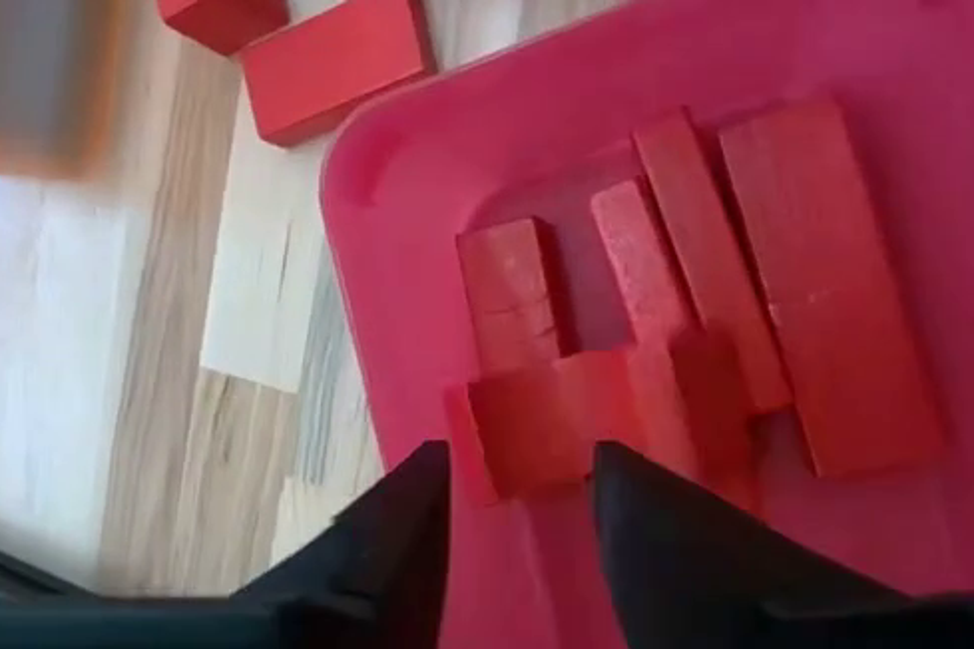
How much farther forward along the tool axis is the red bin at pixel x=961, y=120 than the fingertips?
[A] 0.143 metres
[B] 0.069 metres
[B] 0.069 metres
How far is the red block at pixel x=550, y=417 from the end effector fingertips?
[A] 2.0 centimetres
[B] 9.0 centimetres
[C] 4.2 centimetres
[C] 4.2 centimetres
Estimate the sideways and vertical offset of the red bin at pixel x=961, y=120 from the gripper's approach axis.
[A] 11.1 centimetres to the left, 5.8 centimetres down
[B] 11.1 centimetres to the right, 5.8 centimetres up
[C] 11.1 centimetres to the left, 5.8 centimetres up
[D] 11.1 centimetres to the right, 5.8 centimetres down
[B] 11.1 centimetres to the right, 5.8 centimetres up
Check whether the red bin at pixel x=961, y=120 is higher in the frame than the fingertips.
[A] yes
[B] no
[A] yes
